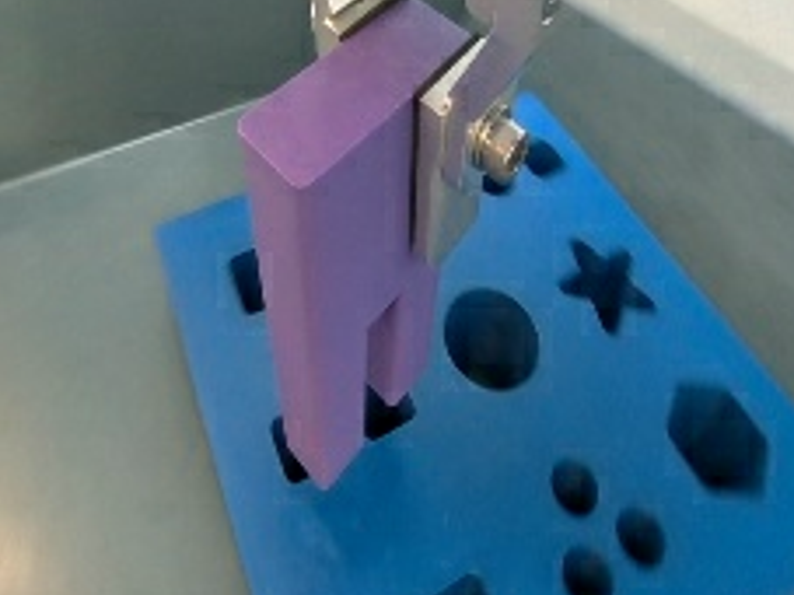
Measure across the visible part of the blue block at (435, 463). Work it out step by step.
Physical size ~ 23.2 cm
Edges: (230, 522), (762, 370)
Size in the image = sqrt((762 - 230)**2 + (522 - 370)**2) = 553 px
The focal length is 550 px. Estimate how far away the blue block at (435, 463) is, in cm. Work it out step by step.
Depth = focal length * physical size / size in the image = 550 * 23.2 / 553 = 23.1 cm
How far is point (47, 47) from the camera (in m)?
0.324
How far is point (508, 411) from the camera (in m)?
0.225
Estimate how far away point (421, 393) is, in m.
0.226
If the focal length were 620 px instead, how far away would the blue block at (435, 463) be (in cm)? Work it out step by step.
Depth = focal length * physical size / size in the image = 620 * 23.2 / 553 = 26.0 cm
